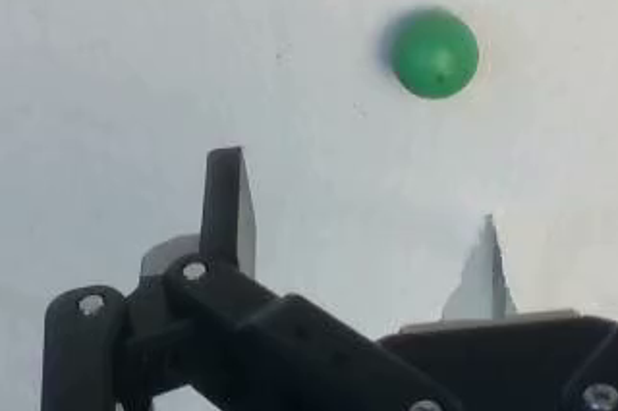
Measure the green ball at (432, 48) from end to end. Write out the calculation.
Physical size ≈ 4.3 cm
Edges: (400, 82), (462, 19)
Size in the image = √((462 - 400)² + (82 - 19)²) = 88 px
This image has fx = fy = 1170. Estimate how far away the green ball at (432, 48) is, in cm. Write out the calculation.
Distance from the camera = focal length × physical size / size in the image = 1170 × 4.3 / 88 = 57.2 cm
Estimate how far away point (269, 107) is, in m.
0.645
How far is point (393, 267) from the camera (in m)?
0.732
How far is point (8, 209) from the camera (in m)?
0.703
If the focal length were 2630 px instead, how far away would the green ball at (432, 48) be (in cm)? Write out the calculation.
Distance from the camera = focal length × physical size / size in the image = 2630 × 4.3 / 88 = 128.5 cm
